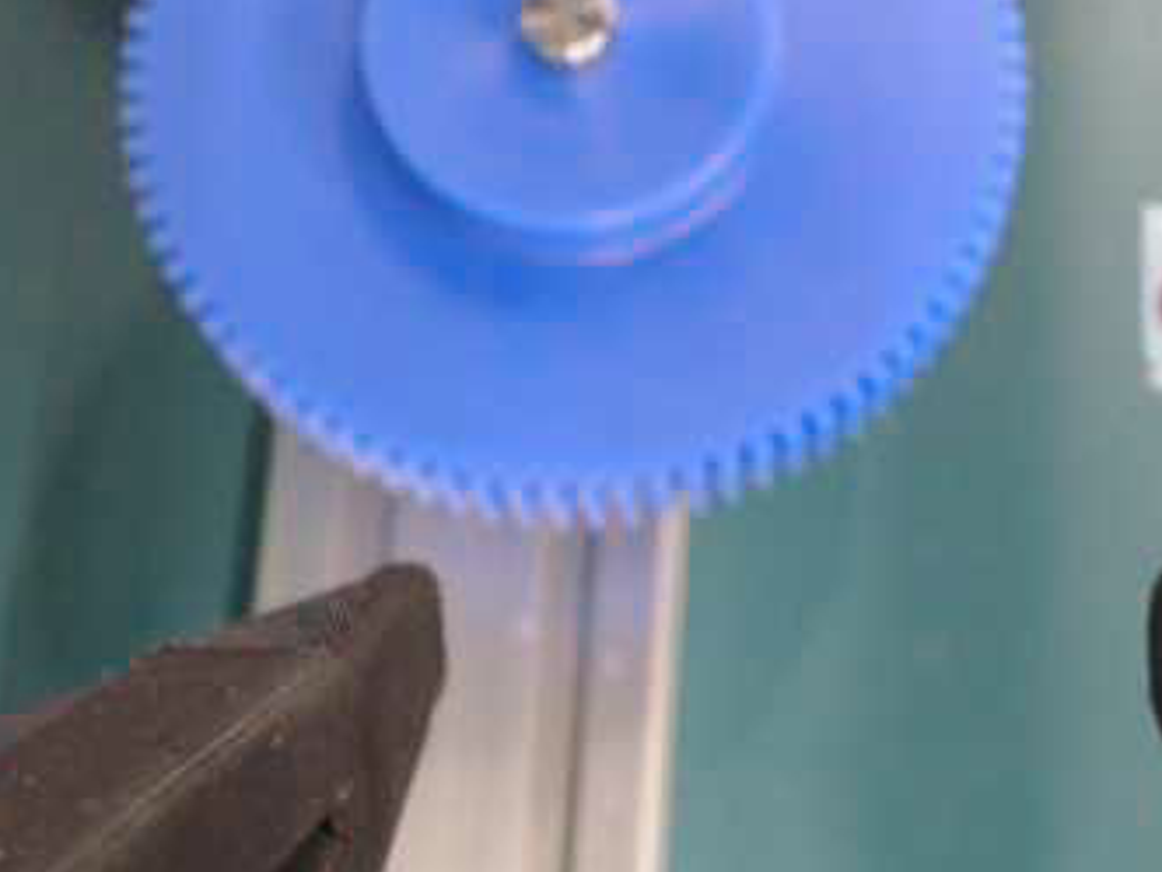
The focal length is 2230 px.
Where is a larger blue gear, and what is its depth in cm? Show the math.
Location: (621, 285)
Endpoints: (127, 113), (1023, 113)
Size in the image = 1023 - 127 = 896 px
Actual size ≈ 12.2 cm
Distance from the camera = focal length * actual size / size in the image = 2230 * 12.2 / 896 = 30.4 cm
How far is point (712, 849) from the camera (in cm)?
34.1
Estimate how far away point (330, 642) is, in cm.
13.8
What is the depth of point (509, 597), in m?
0.341
